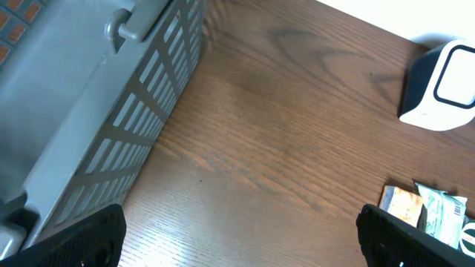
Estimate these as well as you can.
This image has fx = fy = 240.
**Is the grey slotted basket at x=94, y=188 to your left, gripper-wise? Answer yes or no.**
yes

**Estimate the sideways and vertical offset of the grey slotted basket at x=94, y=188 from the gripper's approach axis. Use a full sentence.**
To line the gripper up with the grey slotted basket at x=94, y=188 in its own frame, it should move 11.4 cm left and 5.0 cm down.

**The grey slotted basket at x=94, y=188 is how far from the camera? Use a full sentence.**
The depth at the grey slotted basket at x=94, y=188 is 18.9 cm.

